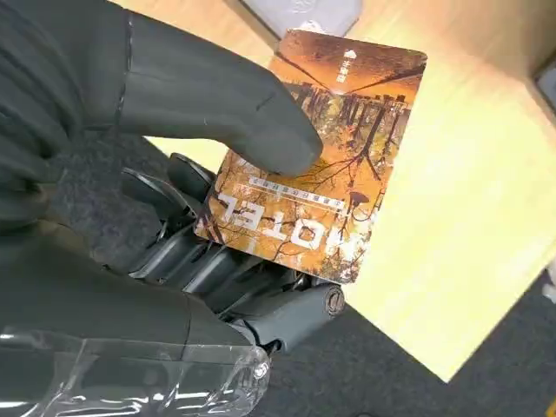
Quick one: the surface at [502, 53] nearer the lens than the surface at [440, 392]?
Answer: yes
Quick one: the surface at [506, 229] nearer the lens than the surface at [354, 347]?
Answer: yes
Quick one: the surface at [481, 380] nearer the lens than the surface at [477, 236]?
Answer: no
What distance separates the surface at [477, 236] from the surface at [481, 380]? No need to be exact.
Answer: roughly 133 cm
